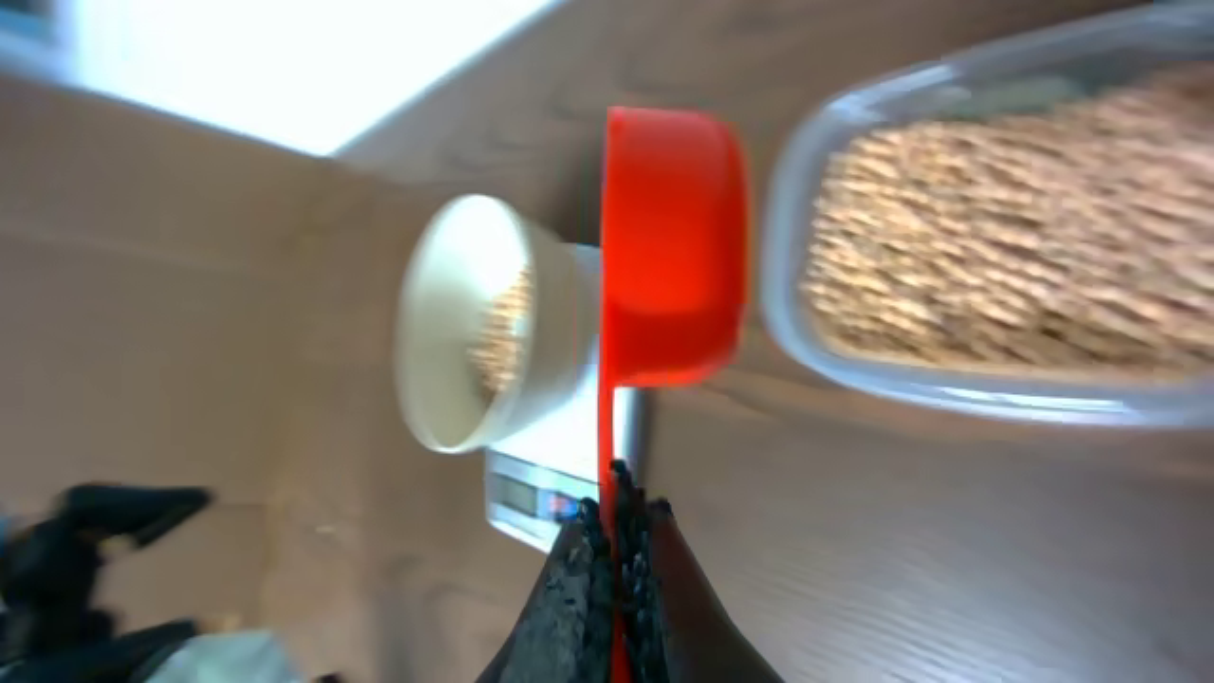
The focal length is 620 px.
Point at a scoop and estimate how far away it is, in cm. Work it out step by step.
Position in the image: (672, 228)
Edges: (601, 321), (738, 323)
Size in the image = sqrt((738 - 601)^2 + (323 - 321)^2) = 137 px
True size: about 2.6 cm
Depth = focal length * true size / size in the image = 620 * 2.6 / 137 = 11.8 cm
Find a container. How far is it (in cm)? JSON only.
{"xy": [1059, 63], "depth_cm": 19.3}
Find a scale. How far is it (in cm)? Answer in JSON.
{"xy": [541, 463], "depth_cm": 45.0}
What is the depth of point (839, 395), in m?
0.303
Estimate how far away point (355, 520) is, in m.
0.758
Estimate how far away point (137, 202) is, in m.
0.910
